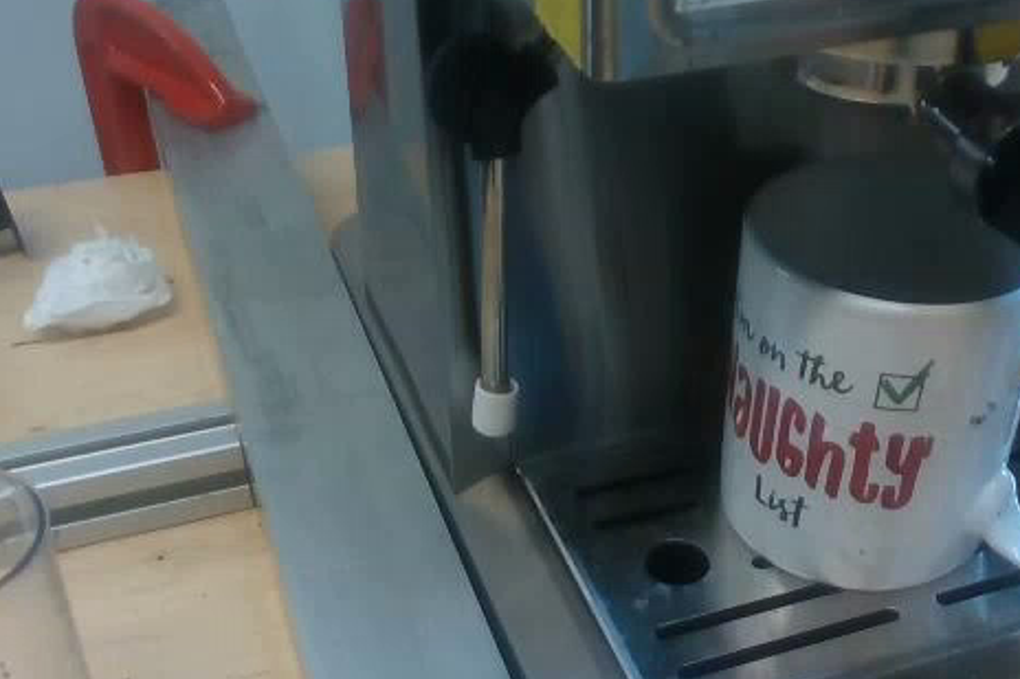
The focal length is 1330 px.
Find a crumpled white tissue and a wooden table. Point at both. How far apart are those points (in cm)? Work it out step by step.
Crumpled white tissue: at (102, 284), depth ≈ 54.8 cm
Wooden table: at (25, 368), depth ≈ 53.4 cm
Difference in the image plane ≈ 4.4 cm
Depth difference = 54.8 − 53.4 = 1.4 cm
Total distance = √(difference in the image plane² + depth difference²) = √(4.4² + 1.4²) = 4.6 cm
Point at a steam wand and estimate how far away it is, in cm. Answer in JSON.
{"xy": [491, 280], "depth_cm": 35.9}
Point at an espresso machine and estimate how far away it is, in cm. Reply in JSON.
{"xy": [618, 170], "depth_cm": 35.6}
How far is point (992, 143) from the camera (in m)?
0.27
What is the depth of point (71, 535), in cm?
45.5
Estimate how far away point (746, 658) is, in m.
0.35
